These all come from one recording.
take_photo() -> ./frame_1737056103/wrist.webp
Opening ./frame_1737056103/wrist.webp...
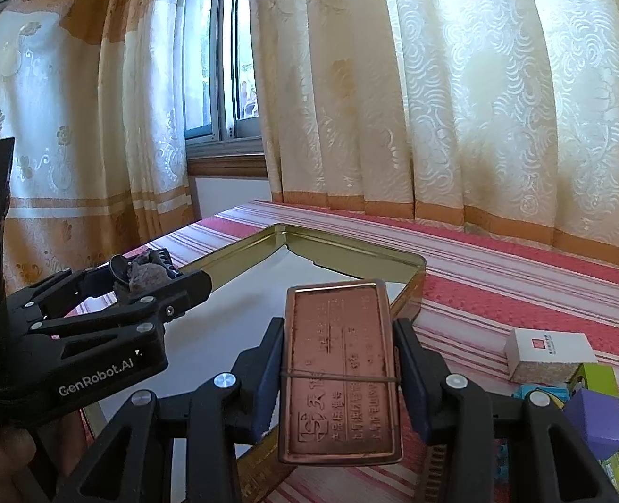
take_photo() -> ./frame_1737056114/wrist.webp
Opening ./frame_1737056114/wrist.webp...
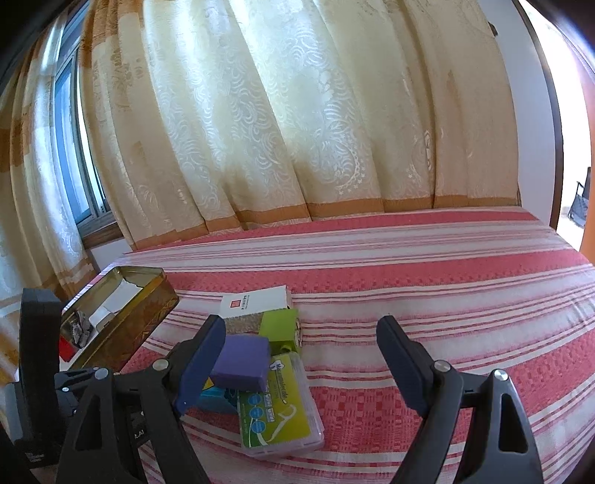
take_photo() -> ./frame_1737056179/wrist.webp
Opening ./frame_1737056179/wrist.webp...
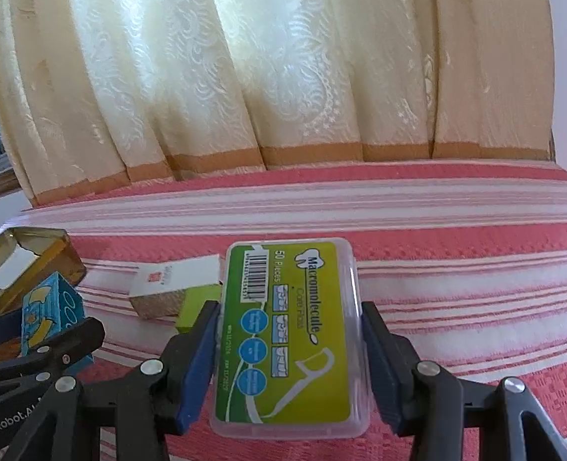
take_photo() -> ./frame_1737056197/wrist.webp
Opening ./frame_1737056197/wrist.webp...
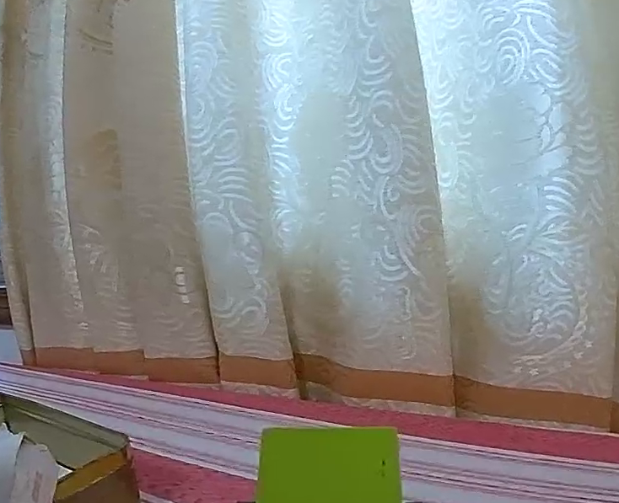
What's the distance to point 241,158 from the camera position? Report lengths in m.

0.482 m.

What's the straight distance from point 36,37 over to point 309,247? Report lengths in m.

0.446 m.

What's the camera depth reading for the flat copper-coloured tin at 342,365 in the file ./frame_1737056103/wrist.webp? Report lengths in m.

0.097 m.

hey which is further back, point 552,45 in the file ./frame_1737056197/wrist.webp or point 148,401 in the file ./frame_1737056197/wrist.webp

Point 148,401 in the file ./frame_1737056197/wrist.webp.

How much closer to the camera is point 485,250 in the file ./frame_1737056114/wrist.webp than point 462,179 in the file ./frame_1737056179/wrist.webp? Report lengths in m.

0.105 m.

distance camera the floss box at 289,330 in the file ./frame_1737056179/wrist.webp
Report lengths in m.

0.100 m.

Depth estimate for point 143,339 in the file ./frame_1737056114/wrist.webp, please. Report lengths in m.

0.229 m.

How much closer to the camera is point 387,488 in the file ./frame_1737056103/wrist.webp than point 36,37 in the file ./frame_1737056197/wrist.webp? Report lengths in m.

0.437 m.

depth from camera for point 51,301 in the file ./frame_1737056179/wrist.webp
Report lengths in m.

0.146 m.

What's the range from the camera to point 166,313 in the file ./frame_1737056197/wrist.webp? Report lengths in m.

0.544 m.

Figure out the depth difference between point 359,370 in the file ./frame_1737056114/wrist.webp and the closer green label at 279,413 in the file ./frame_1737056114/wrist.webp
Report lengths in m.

0.043 m.

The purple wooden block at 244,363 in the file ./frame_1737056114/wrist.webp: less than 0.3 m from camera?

Yes.

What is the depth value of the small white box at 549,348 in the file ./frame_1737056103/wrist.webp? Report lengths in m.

0.154 m.

